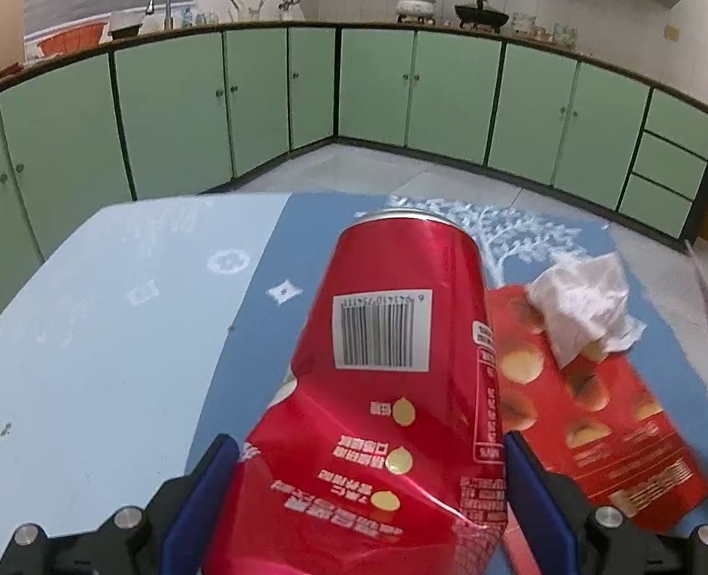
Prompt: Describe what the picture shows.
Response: A dented red can sits between two dark blue gripper fingers above a blue table with a red packet and a crumpled white tissue, in a kitchen with green cabinets.

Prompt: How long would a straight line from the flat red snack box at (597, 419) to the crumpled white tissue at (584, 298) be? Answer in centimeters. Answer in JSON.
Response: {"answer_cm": 6.8}

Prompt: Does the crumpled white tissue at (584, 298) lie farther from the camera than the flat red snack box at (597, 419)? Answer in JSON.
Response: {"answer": true}

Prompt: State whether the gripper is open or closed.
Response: The gripper is partly open, with its fingers on either side of a red can.

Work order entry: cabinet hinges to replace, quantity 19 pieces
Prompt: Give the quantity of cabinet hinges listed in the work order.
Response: 19 pieces

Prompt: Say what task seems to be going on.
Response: The gripper seems to be grasping a red can, perhaps to clear it off the table.

